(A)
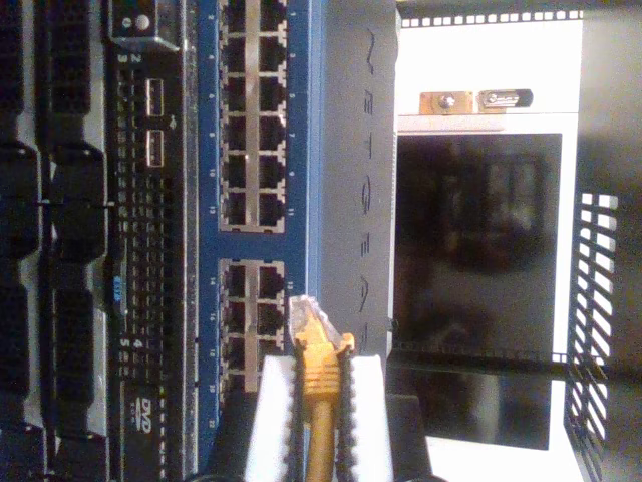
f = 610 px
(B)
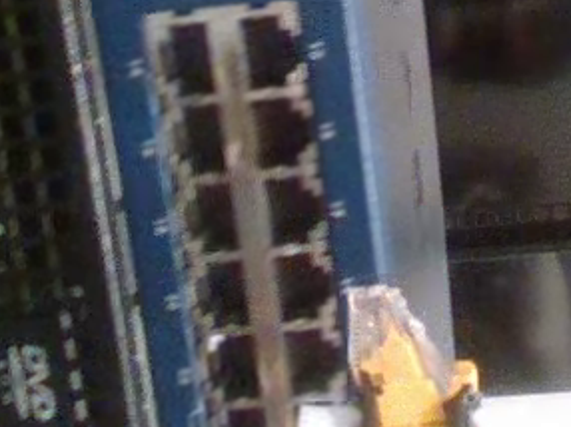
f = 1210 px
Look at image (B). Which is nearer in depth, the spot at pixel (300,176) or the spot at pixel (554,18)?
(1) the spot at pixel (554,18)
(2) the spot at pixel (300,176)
2
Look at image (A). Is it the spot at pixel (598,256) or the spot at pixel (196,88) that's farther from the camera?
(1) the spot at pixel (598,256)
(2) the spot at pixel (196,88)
1
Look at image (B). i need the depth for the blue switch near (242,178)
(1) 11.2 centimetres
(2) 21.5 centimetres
2
